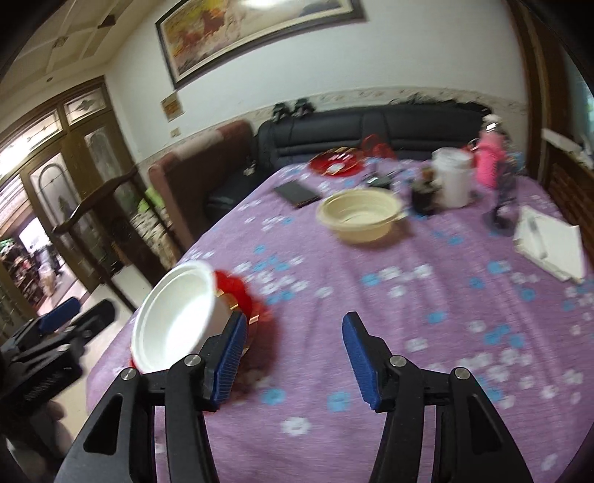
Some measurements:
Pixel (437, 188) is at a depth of 35.3cm.
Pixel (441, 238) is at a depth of 32.5cm.
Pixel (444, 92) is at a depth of 100.1cm.
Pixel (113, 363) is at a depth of 27.4cm.
